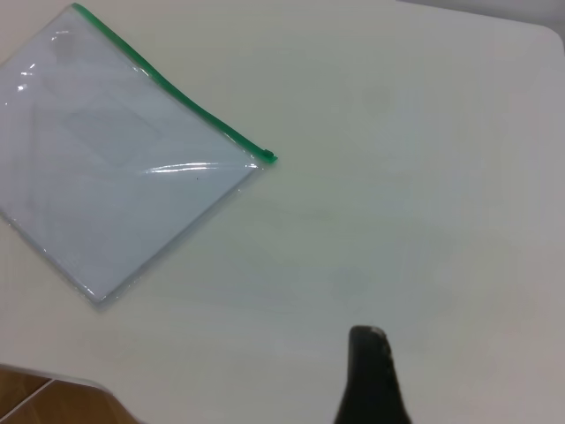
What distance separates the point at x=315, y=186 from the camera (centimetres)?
57

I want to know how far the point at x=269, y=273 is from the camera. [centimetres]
51

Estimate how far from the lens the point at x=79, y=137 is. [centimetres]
59

